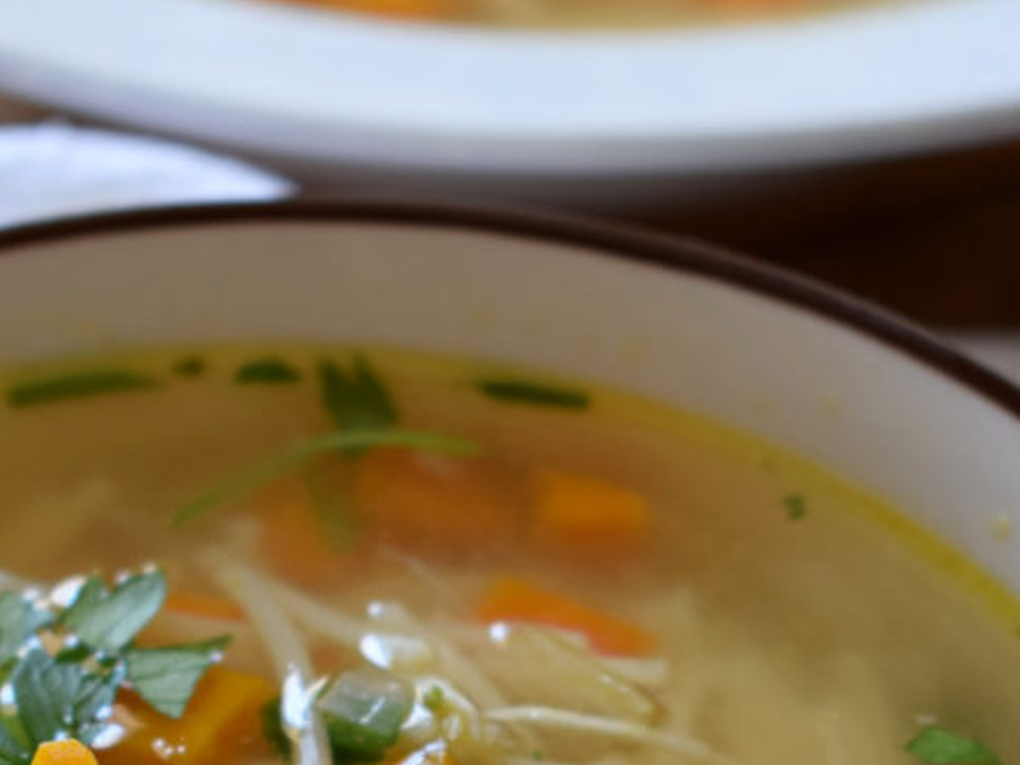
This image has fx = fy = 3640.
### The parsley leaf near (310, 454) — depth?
Its depth is about 36.1 cm.

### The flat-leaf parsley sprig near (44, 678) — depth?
Its depth is about 32.1 cm.

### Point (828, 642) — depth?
Its depth is about 34.3 cm.

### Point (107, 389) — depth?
Its depth is about 36.3 cm.

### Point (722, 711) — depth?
Its depth is about 33.5 cm.

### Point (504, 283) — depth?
Its depth is about 35.6 cm.

